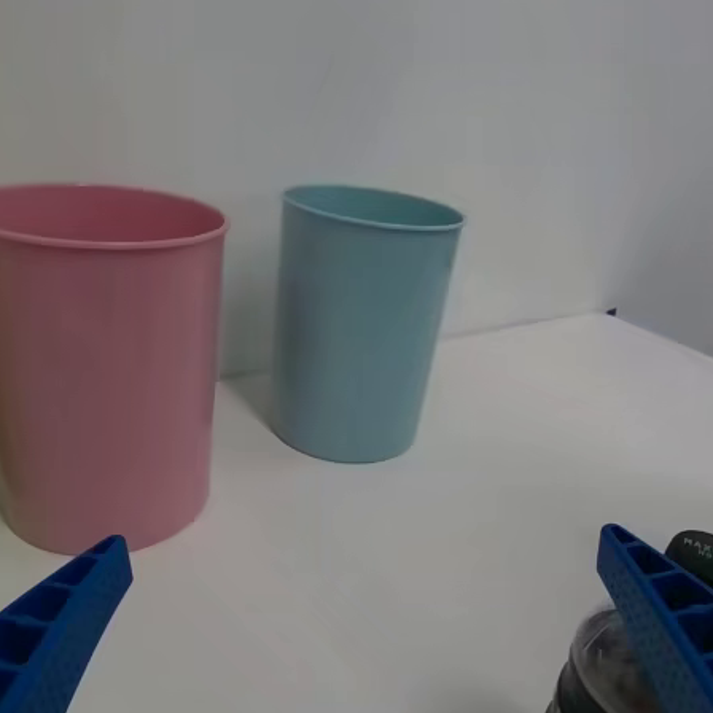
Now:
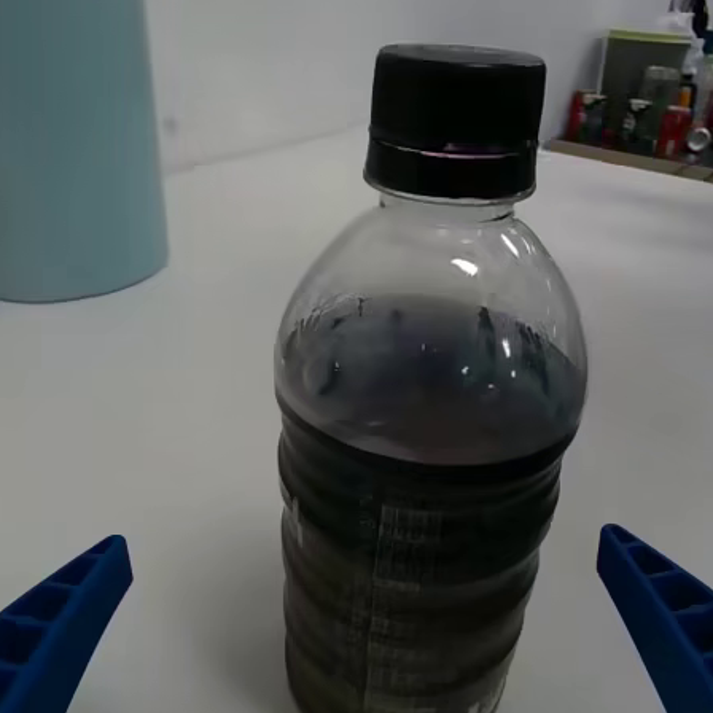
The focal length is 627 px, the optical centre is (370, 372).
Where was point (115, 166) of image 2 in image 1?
[404, 381]
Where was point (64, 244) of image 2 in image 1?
[356, 428]
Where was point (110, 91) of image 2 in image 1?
[416, 335]
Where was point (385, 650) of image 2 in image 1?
out of view
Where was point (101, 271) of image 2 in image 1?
[373, 448]
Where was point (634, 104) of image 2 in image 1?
out of view
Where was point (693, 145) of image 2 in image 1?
out of view
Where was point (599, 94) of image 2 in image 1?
out of view
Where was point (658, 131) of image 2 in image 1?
out of view
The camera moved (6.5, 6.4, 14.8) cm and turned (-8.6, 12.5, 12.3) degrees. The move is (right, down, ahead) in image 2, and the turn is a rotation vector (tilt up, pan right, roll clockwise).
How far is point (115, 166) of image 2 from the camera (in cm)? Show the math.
Same point in image 1: (404, 381)
Lens distortion: small
Corrected for the turn = (404, 381) rotated by (8.6, -12.5, -12.3) degrees = (258, 294)
Shift in x = 258 - 115 = 143 px
Pixels from centre = 258 - 370 = -112 px
Depth = (focal length × move right - pixels from centre × move ahead) / shift = (627 × 6.5 - (-112) × 14.8) / 143 = (4075.5 - (-1657.6)) / 143 = 5733.1 / 143 = 40.1 cm
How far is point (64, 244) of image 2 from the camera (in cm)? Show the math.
Same point in image 1: (356, 428)
Lens distortion: small
Corrected for the turn = (356, 428) rotated by (8.6, -12.5, -12.3) degrees = (220, 351)
Shift in x = 220 - 64 = 156 px
Pixels from centre = 220 - 370 = -150 px
Depth = (focal length × move right - pixels from centre × move ahead) / shift = (627 × 6.5 - (-150) × 14.8) / 156 = (4075.5 - (-2220)) / 156 = 6295.5 / 156 = 40.4 cm
